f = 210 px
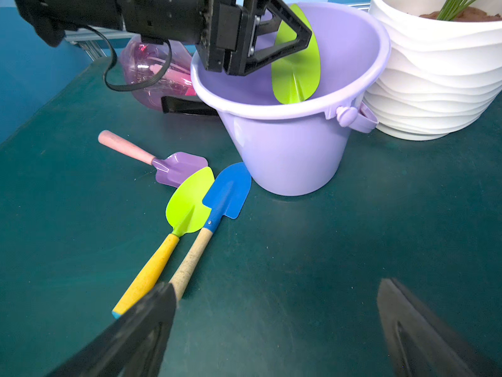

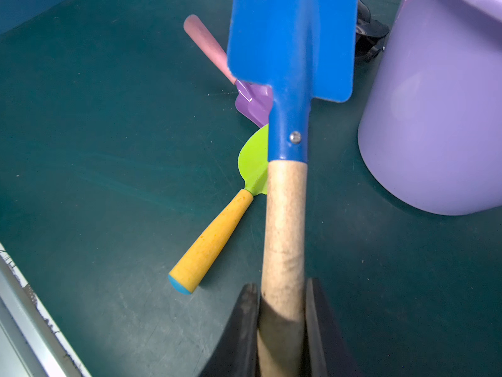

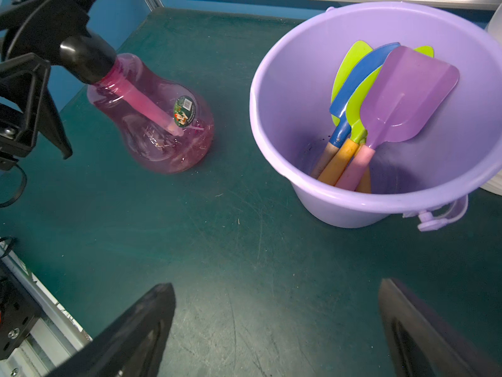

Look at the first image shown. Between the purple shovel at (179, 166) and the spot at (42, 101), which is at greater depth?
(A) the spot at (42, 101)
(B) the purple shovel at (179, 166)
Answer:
(A)
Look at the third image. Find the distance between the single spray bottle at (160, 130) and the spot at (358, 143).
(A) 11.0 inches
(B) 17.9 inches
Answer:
(A)
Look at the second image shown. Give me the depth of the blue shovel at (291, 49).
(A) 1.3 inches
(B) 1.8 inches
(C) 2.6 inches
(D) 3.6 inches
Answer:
(D)
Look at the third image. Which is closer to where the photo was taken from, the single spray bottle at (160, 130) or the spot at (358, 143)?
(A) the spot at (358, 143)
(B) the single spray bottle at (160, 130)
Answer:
(A)
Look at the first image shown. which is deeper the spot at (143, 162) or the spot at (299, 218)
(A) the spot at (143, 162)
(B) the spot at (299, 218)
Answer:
(A)
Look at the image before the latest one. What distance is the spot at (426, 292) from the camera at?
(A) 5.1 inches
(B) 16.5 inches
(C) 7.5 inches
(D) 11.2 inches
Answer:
(C)
